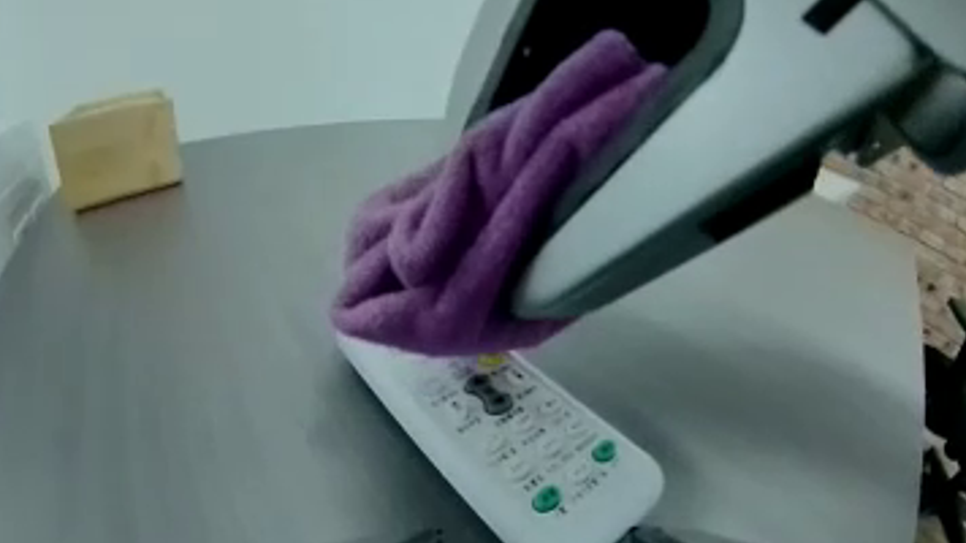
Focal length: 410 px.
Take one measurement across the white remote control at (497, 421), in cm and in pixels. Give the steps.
Physical size: about 4.3 cm
Opposite edges: (445, 474), (541, 378)
Size in pixels = sqrt((541 - 445)^2 + (474 - 378)^2) = 136 px
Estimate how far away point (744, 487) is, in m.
0.138
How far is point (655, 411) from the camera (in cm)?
16.6
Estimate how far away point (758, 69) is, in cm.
7.1
